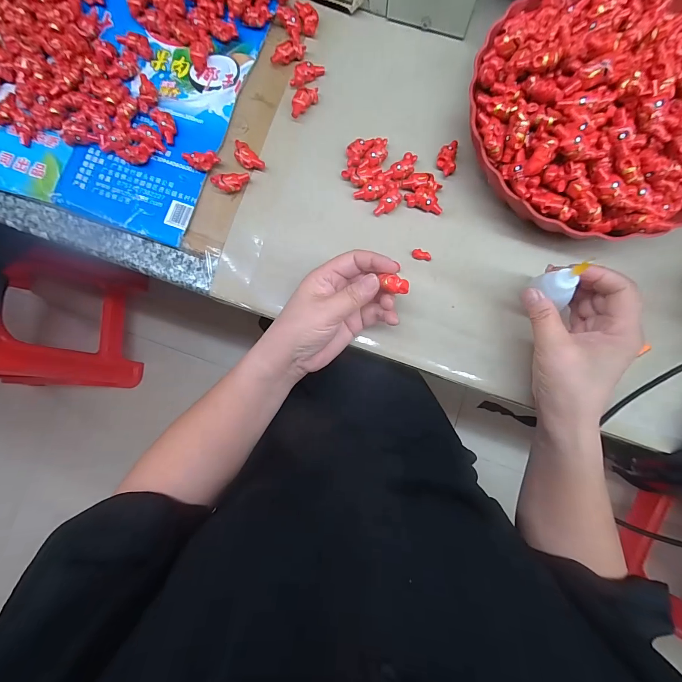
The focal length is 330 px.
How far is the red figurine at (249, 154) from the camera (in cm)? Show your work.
Edge pixels: (235, 140), (263, 170)
Actual size ≈ 4.2 cm
Size in the image = √((263 - 235)² + (170 - 140)²) = 41 px
Depth = focal length × actual size / size in the image = 330 × 4.2 / 41 = 33.8 cm
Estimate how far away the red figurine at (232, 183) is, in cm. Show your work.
Edge pixels: (209, 180), (250, 178)
Actual size ≈ 4.1 cm
Size in the image = √((250 - 209)² + (180 - 178)²) = 41 px
Depth = focal length × actual size / size in the image = 330 × 4.1 / 41 = 33.0 cm
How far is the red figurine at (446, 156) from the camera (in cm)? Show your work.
Edge pixels: (452, 140), (448, 176)
Actual size ≈ 3.6 cm
Size in the image = √((452 - 448)² + (176 - 140)²) = 36 px
Depth = focal length × actual size / size in the image = 330 × 3.6 / 36 = 33.0 cm
